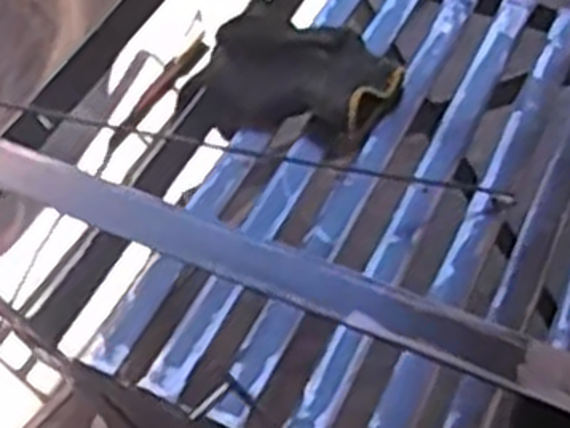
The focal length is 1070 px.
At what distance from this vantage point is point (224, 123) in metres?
0.72

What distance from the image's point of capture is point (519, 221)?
0.65 meters

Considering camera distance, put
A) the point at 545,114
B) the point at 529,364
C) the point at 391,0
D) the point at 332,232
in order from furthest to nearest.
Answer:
1. the point at 391,0
2. the point at 545,114
3. the point at 332,232
4. the point at 529,364

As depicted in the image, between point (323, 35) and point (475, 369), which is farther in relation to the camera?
point (323, 35)

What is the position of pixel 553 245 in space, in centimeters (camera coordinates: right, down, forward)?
(15.9, 1.8, 63.7)

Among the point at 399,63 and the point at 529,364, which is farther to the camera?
the point at 399,63

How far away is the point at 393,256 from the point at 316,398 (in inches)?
4.28

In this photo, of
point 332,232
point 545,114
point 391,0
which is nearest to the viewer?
point 332,232

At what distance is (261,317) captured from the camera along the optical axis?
1.975 ft

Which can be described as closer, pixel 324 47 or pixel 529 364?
pixel 529 364

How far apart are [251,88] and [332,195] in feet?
0.35

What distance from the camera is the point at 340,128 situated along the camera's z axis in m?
0.70

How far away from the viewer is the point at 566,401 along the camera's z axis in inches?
15.35

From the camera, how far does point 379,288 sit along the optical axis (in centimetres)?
41.8

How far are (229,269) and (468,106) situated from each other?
1.108ft

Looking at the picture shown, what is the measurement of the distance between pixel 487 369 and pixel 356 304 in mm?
55

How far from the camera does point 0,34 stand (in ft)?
3.69

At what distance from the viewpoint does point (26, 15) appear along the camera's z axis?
1.13 metres

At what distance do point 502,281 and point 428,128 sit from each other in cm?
13.1

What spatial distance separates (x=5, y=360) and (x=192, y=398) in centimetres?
53.7

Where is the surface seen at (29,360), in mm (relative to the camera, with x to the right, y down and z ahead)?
(-254, 145, 1066)

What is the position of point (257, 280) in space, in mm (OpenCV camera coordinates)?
(-11, 26, 426)

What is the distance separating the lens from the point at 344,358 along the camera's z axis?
58.7cm
